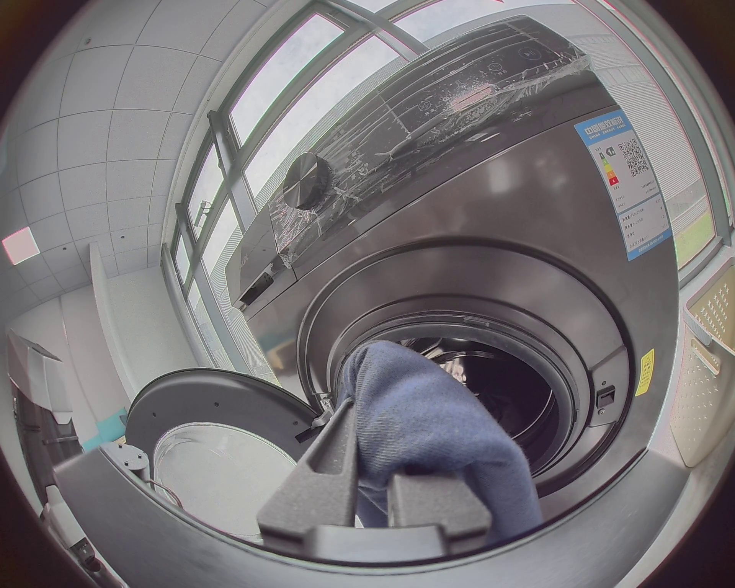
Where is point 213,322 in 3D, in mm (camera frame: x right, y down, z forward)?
(-1928, 373, 2074)

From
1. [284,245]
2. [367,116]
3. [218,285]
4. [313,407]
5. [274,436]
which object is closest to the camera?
[367,116]

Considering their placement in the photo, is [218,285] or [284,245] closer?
[284,245]

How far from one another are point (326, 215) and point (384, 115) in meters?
0.105

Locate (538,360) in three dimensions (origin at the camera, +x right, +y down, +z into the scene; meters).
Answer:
(0.148, 0.059, 0.136)

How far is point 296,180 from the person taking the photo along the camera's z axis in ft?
0.589

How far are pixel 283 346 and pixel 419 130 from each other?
327 mm

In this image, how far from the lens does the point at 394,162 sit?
13.8 cm

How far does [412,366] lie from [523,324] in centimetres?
12.8

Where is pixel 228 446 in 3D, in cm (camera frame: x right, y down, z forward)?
(-21.4, 23.5, 21.5)

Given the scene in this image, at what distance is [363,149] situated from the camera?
14.9cm

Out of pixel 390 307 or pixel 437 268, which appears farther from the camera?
pixel 390 307

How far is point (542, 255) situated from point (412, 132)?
0.134 meters

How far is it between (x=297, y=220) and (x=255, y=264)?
11.0 centimetres

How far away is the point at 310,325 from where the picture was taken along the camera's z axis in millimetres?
257

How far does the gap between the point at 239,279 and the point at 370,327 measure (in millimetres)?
246

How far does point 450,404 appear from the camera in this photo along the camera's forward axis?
6.2 cm

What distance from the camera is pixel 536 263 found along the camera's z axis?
12.1 centimetres

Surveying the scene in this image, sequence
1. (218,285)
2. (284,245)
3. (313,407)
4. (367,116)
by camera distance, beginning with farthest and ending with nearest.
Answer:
(218,285) → (313,407) → (284,245) → (367,116)

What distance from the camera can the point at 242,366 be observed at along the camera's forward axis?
2.090 metres

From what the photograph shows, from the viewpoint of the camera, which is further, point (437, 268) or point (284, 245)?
point (284, 245)

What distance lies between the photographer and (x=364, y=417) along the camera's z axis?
6.7 cm

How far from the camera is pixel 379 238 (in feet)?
0.564
